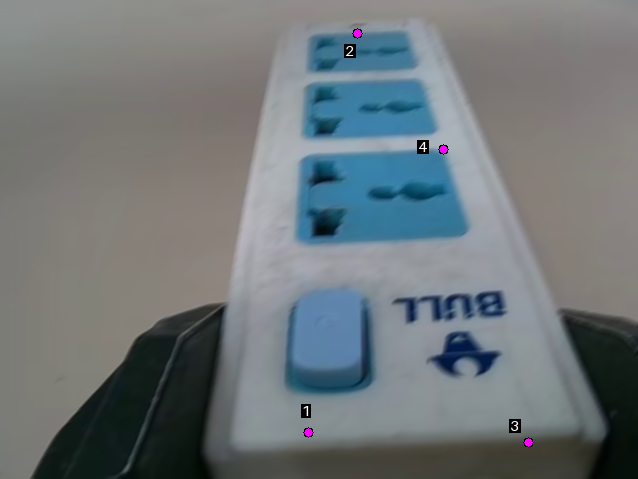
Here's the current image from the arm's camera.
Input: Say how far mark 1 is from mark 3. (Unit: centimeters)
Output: 2.8
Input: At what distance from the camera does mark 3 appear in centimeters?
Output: 6.8
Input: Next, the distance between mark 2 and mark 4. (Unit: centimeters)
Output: 7.7
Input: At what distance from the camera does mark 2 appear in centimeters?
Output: 18.4
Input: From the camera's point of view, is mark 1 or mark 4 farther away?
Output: mark 4
